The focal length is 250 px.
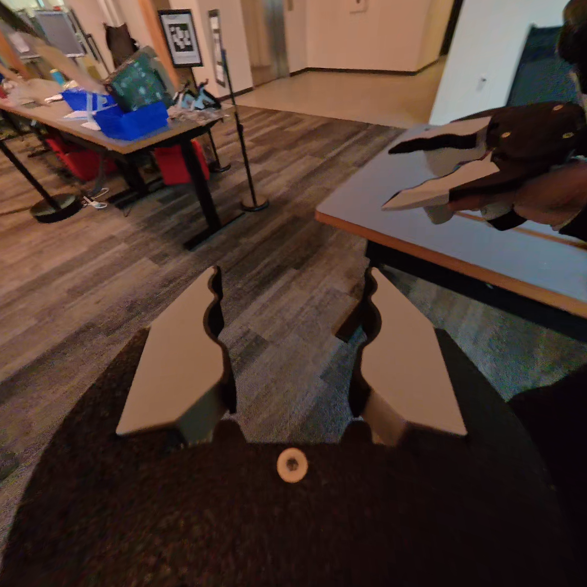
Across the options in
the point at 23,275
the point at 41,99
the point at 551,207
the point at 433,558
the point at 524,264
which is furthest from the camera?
the point at 41,99

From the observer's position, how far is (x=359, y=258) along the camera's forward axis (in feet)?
5.444

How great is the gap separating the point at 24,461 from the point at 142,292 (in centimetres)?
90.5

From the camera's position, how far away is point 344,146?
2876mm

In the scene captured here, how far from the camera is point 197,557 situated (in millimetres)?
39

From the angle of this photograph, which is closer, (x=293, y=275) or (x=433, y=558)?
(x=433, y=558)

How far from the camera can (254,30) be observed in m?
4.731

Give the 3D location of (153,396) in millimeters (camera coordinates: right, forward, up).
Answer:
(-37, 67, -28)

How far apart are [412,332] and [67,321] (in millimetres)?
1960

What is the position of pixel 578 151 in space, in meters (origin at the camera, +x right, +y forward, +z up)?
(0.235, 0.205, 0.117)

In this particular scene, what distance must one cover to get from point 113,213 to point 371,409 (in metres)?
2.824

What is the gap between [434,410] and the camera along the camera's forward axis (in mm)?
64

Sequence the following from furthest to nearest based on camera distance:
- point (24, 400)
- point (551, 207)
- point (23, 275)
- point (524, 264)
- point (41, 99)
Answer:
point (41, 99)
point (23, 275)
point (24, 400)
point (524, 264)
point (551, 207)

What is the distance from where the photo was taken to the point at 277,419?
3.458 feet

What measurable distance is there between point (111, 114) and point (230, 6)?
4623 mm

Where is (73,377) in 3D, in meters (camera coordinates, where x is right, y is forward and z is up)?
(-1.086, 1.242, -0.417)

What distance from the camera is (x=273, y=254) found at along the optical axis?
1.750 metres

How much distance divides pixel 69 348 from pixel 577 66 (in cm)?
189.0

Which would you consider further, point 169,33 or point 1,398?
point 169,33

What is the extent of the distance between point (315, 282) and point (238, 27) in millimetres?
5326

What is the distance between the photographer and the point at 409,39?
4.524 metres

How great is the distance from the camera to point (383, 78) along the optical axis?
16.018ft

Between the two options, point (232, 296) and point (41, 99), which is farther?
point (41, 99)
